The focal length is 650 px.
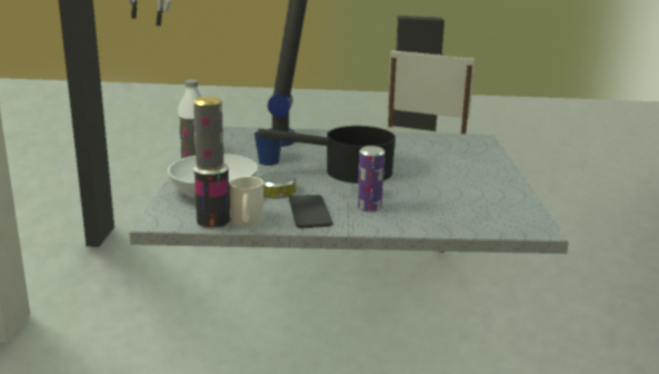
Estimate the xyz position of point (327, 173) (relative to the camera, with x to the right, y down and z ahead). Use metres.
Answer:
(-0.005, -0.034, 1.614)

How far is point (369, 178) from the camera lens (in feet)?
4.49

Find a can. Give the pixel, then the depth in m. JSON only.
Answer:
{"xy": [208, 133], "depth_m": 1.242}

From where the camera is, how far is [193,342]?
240.0cm

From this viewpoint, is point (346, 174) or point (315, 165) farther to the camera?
point (315, 165)

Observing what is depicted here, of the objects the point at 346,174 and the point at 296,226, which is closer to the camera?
the point at 296,226

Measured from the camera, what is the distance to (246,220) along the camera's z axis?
1.29 m

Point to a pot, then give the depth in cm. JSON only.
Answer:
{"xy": [343, 154], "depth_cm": 153.5}

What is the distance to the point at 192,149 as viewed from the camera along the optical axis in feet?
5.29

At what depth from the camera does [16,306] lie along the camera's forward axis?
96.04 inches

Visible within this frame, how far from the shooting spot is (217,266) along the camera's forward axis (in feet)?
9.54

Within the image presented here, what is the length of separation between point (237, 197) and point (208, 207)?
59mm

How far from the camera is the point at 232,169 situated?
5.054 ft

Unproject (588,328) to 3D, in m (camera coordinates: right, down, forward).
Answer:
(1.000, 0.549, 2.482)

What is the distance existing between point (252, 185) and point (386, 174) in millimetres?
361

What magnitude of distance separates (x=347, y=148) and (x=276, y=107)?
1.053 feet

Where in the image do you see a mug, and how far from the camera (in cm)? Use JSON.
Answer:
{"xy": [247, 200], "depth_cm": 128.2}

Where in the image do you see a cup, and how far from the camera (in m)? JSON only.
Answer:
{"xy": [268, 150], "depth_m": 1.633}

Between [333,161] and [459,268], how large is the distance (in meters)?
1.52

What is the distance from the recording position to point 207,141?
1.25 meters

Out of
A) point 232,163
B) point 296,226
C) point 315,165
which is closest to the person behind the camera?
point 296,226
